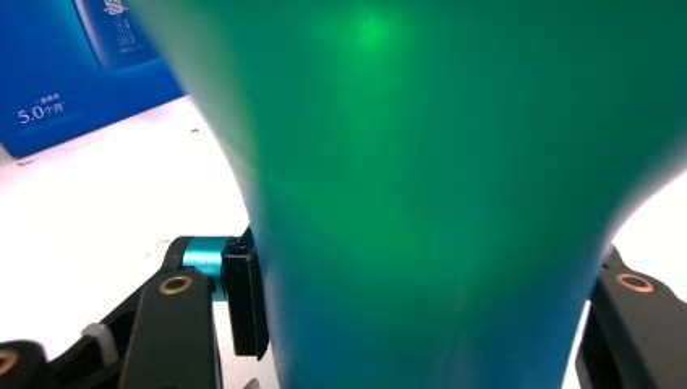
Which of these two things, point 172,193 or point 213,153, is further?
point 213,153

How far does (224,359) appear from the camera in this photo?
14.5 cm

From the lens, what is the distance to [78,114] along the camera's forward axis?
0.315 m

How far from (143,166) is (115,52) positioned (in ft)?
0.423

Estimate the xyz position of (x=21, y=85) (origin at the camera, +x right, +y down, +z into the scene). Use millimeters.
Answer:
(-256, -87, 279)

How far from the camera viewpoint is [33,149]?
299mm

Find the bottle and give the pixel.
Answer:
[422, 180]

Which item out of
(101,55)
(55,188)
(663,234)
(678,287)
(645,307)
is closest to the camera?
(645,307)

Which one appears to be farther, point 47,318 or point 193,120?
point 193,120

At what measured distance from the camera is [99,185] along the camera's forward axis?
25.6 centimetres

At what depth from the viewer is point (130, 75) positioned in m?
0.337

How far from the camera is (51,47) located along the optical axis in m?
0.285

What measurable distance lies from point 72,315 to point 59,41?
9.50 inches

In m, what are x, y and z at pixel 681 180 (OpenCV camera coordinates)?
(0.214, -0.008, 0.222)

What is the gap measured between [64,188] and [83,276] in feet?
0.348

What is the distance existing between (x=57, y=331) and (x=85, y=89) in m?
0.238

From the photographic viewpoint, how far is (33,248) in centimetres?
20.8

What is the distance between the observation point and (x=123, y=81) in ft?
1.097
